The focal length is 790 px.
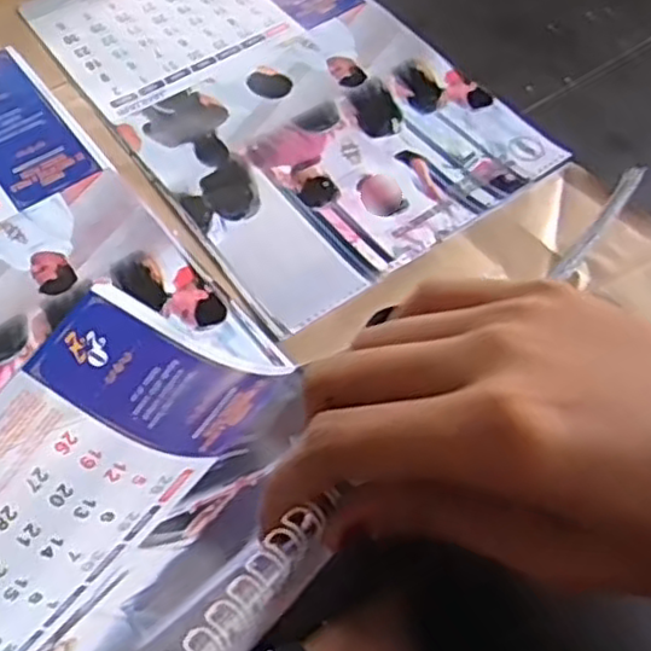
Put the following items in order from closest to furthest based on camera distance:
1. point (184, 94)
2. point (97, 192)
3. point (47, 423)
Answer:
point (47, 423) → point (97, 192) → point (184, 94)

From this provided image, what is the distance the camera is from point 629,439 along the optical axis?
0.645ft

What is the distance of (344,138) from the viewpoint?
2.766 feet

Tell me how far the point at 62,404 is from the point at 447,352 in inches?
19.44

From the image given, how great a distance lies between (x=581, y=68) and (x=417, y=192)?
1.009 ft

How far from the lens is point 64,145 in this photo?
0.770 m

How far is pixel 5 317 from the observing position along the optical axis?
671 mm

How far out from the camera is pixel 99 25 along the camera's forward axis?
873 mm

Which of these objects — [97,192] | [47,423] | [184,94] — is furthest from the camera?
[184,94]

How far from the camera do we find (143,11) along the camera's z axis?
89.7 centimetres

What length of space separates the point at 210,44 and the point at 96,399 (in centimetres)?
46.5

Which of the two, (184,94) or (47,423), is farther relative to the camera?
(184,94)

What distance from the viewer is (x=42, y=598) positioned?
0.522 metres

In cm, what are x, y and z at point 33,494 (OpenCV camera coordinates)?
(-22.6, 12.9, 59.7)

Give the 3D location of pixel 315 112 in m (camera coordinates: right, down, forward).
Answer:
(-0.013, -0.236, 0.857)

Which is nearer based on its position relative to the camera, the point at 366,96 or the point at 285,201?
the point at 285,201

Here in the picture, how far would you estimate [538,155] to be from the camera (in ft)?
2.844

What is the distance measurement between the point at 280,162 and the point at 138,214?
0.551 ft

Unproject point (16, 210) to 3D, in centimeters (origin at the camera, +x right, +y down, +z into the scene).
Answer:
(-30.1, -11.1, 72.2)

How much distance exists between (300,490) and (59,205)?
59.2 centimetres

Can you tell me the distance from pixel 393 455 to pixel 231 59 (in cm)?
76.1

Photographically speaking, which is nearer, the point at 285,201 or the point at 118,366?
the point at 118,366

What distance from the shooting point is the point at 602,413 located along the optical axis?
19.9cm
